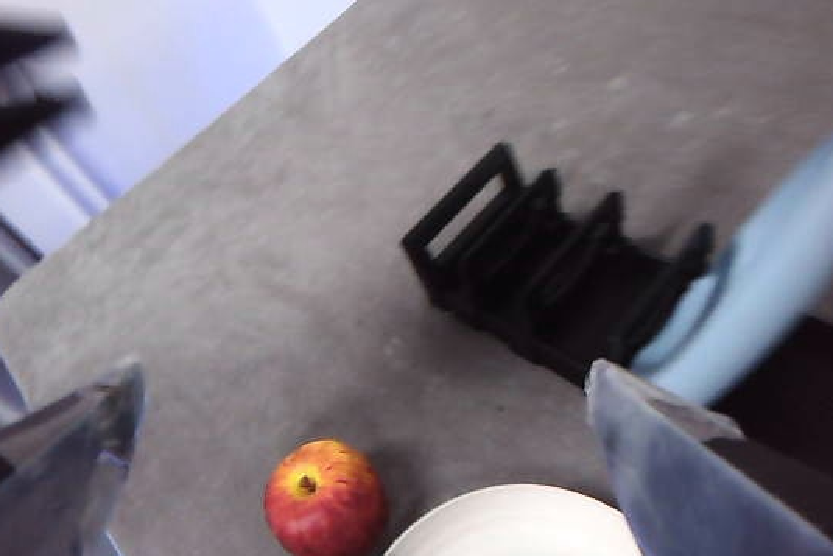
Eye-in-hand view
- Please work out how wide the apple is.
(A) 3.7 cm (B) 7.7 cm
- B
